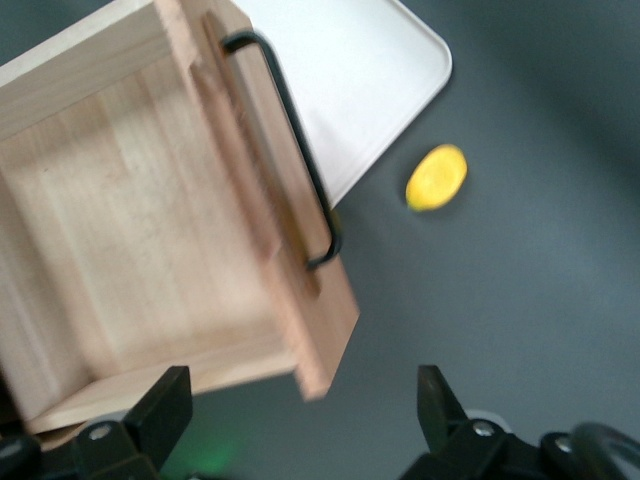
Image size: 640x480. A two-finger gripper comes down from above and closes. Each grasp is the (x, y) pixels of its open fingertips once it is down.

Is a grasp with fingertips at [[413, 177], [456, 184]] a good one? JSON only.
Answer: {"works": false, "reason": "too_narrow"}

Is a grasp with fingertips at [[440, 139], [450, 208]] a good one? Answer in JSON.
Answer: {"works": true}

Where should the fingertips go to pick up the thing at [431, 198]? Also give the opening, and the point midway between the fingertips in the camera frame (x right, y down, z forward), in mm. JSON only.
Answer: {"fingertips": [[411, 162], [459, 198]], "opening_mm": 73, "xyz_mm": [137, -74, 476]}

